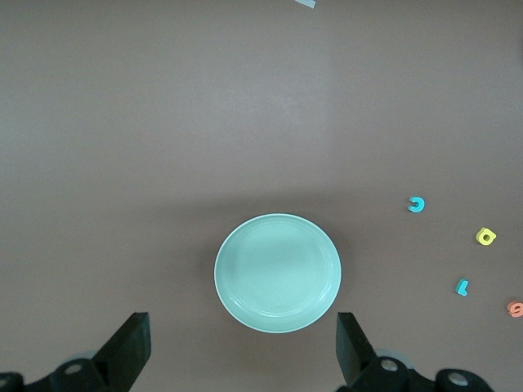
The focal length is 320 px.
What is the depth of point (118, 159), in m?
0.482
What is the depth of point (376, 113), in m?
0.478
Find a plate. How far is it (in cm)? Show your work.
Location: (279, 267)
Endpoints: (214, 273), (340, 273)
Size in pixels = 340 − 214 = 126 px
Physical size ≈ 19.5 cm
Depth = focal length × physical size / size in pixels = 320 × 19.5 / 126 = 49.5 cm
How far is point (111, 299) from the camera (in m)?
0.519
